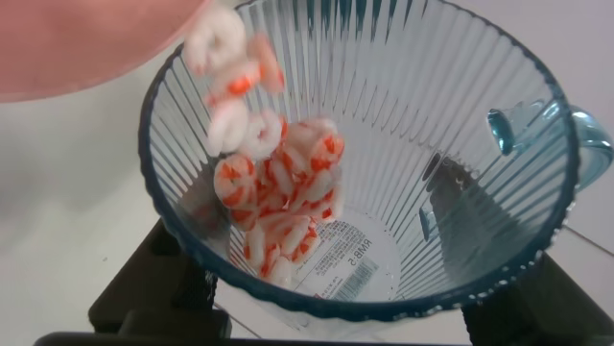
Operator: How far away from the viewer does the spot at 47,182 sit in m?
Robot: 0.192m
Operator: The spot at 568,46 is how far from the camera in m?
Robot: 0.332m
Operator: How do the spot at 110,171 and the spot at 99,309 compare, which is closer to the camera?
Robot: The spot at 99,309
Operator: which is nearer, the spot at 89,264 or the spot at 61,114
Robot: The spot at 61,114
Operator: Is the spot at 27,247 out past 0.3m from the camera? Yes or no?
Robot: No
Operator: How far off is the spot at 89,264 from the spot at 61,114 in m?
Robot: 0.174m
